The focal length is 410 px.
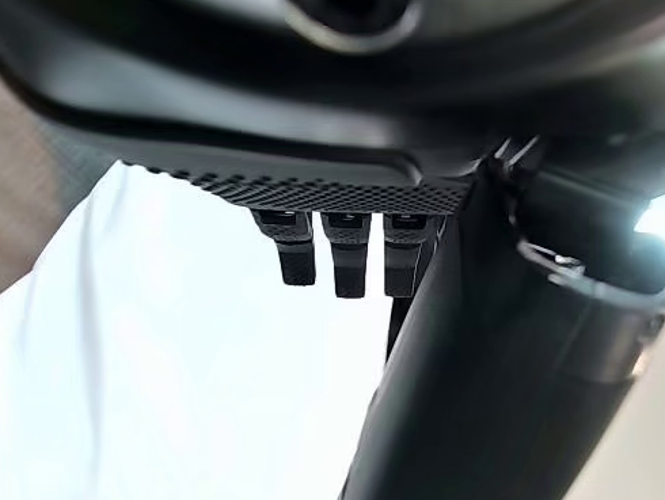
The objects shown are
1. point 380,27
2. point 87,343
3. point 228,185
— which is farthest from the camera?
point 87,343

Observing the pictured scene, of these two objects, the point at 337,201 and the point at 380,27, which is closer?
the point at 380,27

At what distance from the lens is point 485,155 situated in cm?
6.1

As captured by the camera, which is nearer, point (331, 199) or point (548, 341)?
point (548, 341)

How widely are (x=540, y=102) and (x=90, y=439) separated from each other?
0.364 m

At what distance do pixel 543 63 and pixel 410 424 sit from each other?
0.192 ft

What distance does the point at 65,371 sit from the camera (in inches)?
13.59

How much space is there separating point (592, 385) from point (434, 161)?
4.1 cm

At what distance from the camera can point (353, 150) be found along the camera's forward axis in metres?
0.062

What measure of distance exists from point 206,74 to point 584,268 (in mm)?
63

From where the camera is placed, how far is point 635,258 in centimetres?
6.2

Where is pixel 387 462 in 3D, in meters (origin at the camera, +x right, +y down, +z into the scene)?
(0.010, 0.040, 0.074)

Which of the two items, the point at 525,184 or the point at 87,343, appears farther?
the point at 87,343

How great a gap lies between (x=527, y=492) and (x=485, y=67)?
6.6 centimetres

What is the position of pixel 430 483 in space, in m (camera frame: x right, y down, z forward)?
(0.018, 0.042, 0.069)

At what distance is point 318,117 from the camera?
0.058m

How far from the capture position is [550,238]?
0.216 ft

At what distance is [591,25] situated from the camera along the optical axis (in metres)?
0.043

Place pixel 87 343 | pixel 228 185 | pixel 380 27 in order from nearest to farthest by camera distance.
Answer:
pixel 380 27
pixel 228 185
pixel 87 343

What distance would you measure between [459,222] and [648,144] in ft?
0.096

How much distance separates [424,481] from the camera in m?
0.070

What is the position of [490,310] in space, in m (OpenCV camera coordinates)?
(0.023, 0.009, 0.058)

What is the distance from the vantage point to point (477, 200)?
2.55 inches
